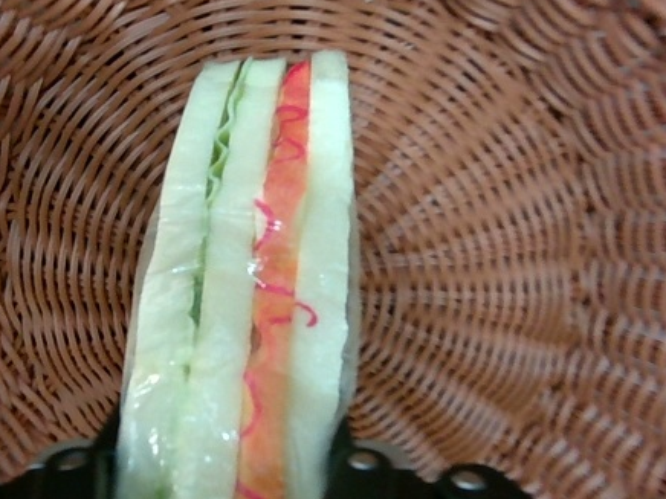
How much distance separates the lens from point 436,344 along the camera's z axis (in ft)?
0.754

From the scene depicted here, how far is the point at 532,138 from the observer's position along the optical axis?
209mm

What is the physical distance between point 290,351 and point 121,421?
1.60 inches

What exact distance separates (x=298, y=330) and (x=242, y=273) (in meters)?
0.019

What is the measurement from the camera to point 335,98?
0.549ft

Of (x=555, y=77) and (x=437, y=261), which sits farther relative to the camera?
(x=437, y=261)

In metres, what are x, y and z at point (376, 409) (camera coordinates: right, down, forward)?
(0.017, 0.063, 0.238)

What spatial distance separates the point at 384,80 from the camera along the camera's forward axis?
207 mm

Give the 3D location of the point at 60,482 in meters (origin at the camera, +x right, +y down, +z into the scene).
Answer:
(-0.050, 0.043, 0.107)

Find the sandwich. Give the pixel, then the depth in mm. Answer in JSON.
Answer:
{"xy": [246, 351], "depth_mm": 133}

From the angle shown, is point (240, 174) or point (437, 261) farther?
point (437, 261)

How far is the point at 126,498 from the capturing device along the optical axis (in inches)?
4.73

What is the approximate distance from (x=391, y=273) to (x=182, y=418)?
11.5 centimetres

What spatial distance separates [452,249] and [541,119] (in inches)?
2.14

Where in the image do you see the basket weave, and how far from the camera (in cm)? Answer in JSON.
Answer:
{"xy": [521, 231], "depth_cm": 21.8}

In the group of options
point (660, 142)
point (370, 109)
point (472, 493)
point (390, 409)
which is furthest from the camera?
point (390, 409)

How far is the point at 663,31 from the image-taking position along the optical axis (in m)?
0.162

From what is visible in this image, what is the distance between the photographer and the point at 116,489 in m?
0.121

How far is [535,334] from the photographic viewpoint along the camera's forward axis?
9.05 inches
